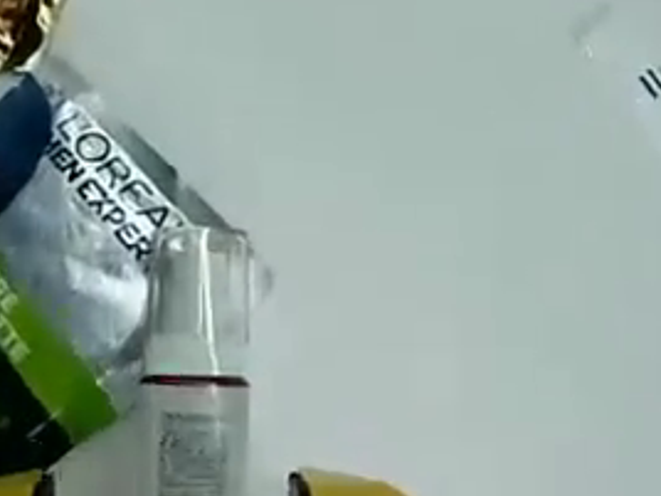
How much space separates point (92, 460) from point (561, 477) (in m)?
0.16

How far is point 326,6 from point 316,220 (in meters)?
0.09

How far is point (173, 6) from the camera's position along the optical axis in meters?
0.19

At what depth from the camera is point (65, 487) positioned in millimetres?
133

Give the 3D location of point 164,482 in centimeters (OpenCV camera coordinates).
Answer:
(-3.8, 5.8, 11.4)

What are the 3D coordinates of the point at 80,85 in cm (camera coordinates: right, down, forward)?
(-9.1, -6.3, 17.2)

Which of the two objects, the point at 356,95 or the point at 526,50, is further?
the point at 526,50

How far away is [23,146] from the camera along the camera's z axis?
157 mm

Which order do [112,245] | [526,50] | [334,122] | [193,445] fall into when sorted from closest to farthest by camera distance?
[193,445], [112,245], [334,122], [526,50]

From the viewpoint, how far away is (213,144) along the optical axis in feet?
0.57

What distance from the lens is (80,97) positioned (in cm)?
17.1

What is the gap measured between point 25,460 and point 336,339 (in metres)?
0.10

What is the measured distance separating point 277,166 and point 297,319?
5.2cm

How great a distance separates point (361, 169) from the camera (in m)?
0.18

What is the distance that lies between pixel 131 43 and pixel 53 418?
0.465ft

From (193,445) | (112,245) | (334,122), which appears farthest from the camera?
(334,122)

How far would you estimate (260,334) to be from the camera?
157 millimetres

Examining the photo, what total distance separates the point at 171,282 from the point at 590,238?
0.509 feet

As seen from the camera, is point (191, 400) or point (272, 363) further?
point (272, 363)

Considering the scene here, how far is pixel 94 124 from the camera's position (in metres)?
0.17

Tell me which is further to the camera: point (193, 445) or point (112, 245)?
point (112, 245)

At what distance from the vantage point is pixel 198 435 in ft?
0.39

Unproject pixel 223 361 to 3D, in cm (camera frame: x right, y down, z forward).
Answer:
(-2.6, 2.8, 12.6)
